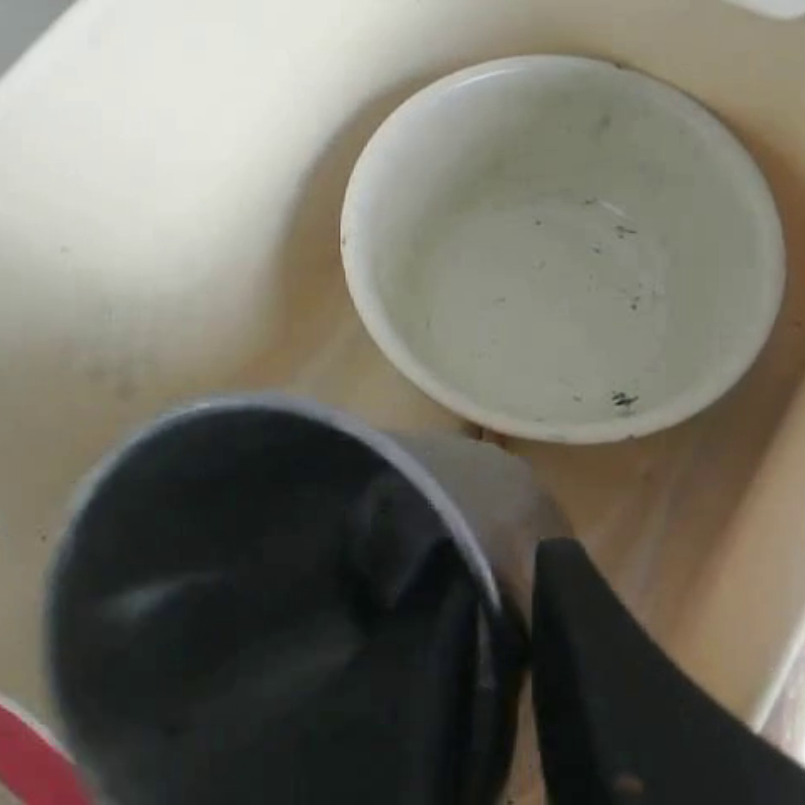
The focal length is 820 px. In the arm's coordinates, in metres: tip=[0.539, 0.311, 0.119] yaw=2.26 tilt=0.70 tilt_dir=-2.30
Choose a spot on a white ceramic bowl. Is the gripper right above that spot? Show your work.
White ceramic bowl: at (564, 244)
Going straight down, the gripper lands at: (512, 601)
Offset right in the image ~ 0.005 m
Offset up in the image ~ 0.130 m
Image right, in the arm's axes = (cos(yaw), sin(yaw)) = (cos(2.26), sin(2.26)) = (-0.636, 0.772)
Image up, in the arm's axes = (-sin(yaw), cos(yaw)) = (-0.772, -0.636)
Move = offset right * image right + offset up * image up = 0.005 * (-0.636, 0.772) + 0.130 * (-0.772, -0.636) = (-0.104, -0.079) m
Goal = tip + move = (0.539, 0.311) + (-0.104, -0.079) = (0.435, 0.232) m
Distance to move = sqrt((-0.104)**2 + (-0.079)**2) = 0.131 m
Lined up (within 0.02 m)? 0.131 >= 0.02, so no
